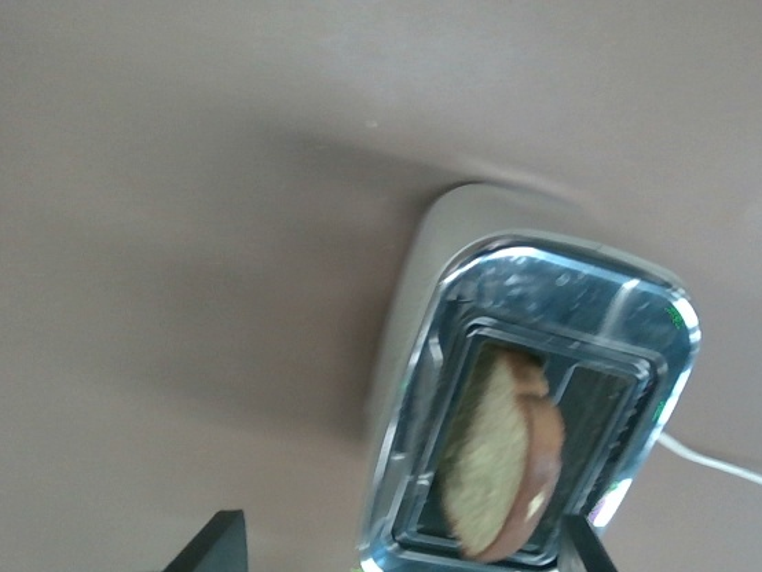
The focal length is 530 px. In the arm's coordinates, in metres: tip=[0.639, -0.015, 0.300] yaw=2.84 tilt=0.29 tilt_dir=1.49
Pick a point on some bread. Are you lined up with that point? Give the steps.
Bread: at (499, 464)
Where the gripper would land: (404, 349)
Offset right in the picture ≈ 0.046 m
Offset up in the picture ≈ -0.046 m
Picture right, in the arm's axes = (cos(yaw), sin(yaw)) = (cos(2.84), sin(2.84)) = (-0.955, 0.297)
Picture up, in the arm's axes = (-sin(yaw), cos(yaw)) = (-0.297, -0.955)
Move = offset right × picture right + offset up × picture up = 0.046 × (-0.955, 0.297) + (-0.046) × (-0.297, -0.955) = (-0.030, 0.058) m
New position = tip + move = (0.639, -0.015) + (-0.030, 0.058) = (0.609, 0.043) m
Distance to move = √((-0.030)² + 0.058²) = 0.065 m
Lined up (within 0.02 m)? 0.065 ≥ 0.02, so no
